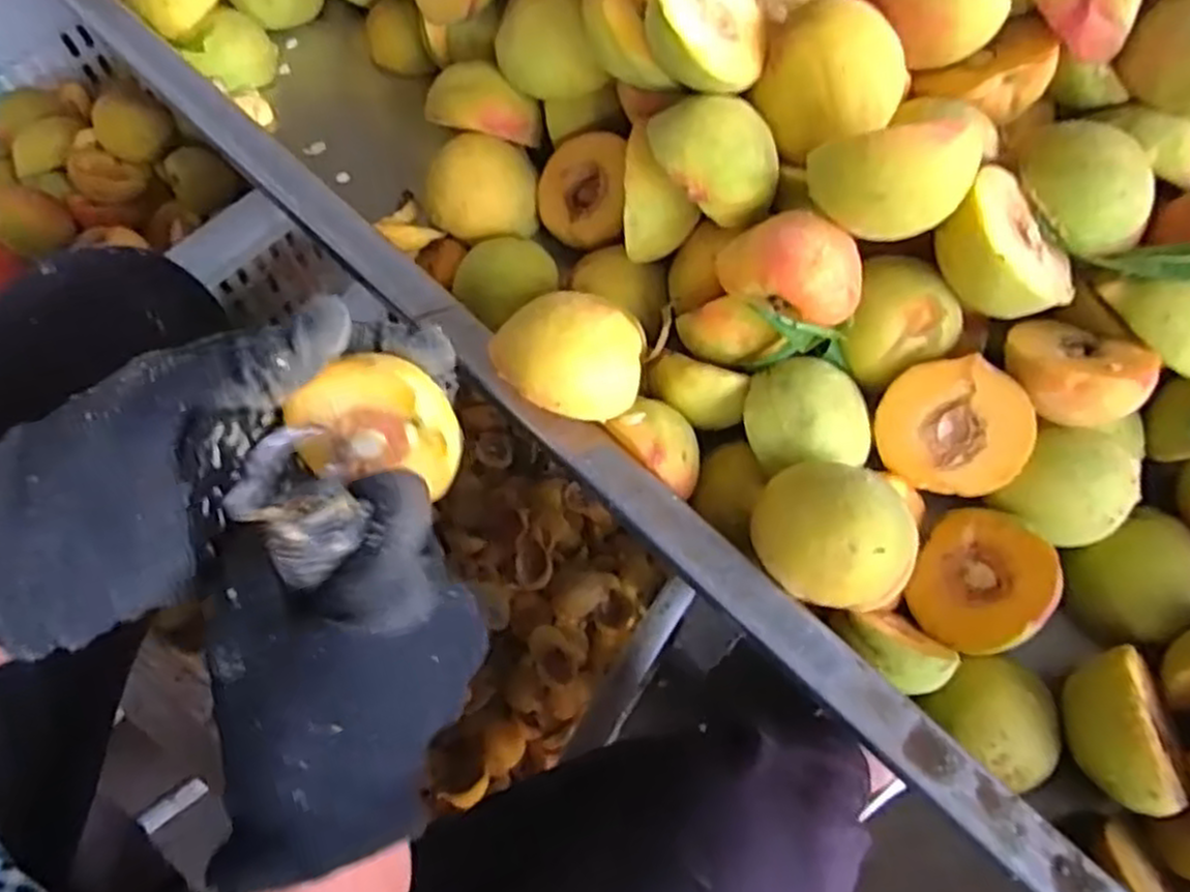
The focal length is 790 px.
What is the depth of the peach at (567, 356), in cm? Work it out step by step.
Opposite edges: (488, 349), (644, 349)
Real span ≈ 6.7 cm
Apparent span = 644 - 488 = 156 px
Distance = focal length × real span / apparent span = 790 × 6.7 / 156 = 33.9 cm
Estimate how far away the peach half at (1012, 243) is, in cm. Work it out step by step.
Opposite edges: (980, 169), (1069, 303)
Real span ≈ 6.8 cm
Apparent span = √((1069 - 980)² + (303 - 169)²) = 161 px
Distance = focal length × real span / apparent span = 790 × 6.8 / 161 = 33.4 cm
